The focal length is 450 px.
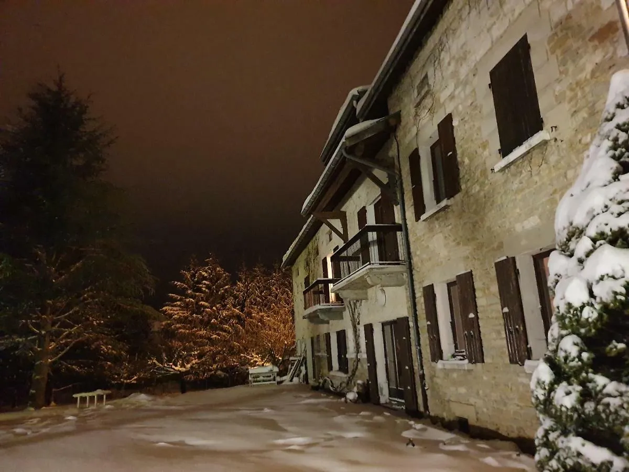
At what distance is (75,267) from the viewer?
15.9 meters

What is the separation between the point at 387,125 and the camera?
10.3m

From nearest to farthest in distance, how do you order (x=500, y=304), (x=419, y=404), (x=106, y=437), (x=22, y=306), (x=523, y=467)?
1. (x=523, y=467)
2. (x=500, y=304)
3. (x=106, y=437)
4. (x=419, y=404)
5. (x=22, y=306)

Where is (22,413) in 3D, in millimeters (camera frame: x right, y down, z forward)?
(-8989, 5442, 13844)

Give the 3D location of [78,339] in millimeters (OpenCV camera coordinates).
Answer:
(-8483, 3727, 16203)

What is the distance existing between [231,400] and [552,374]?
511 inches

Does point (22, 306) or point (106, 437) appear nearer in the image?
point (106, 437)

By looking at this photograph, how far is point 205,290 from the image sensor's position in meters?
32.3

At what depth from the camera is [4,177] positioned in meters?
15.7

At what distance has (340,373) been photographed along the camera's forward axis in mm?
15344

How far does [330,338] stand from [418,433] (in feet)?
32.4

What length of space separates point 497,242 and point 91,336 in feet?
50.0

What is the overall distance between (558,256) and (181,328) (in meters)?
29.8

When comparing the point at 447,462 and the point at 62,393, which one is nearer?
the point at 447,462

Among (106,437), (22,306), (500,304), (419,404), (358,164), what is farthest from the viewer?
(22,306)

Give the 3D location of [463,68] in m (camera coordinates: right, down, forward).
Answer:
(2.52, -2.83, 7.60)

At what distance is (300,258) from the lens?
77.9ft

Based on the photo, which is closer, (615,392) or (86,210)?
(615,392)

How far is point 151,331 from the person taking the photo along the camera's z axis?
27.9m

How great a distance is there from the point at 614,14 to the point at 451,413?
6.53m

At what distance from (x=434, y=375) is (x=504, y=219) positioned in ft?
12.0

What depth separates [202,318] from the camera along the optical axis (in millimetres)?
31453

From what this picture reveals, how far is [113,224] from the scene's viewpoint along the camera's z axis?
1725cm
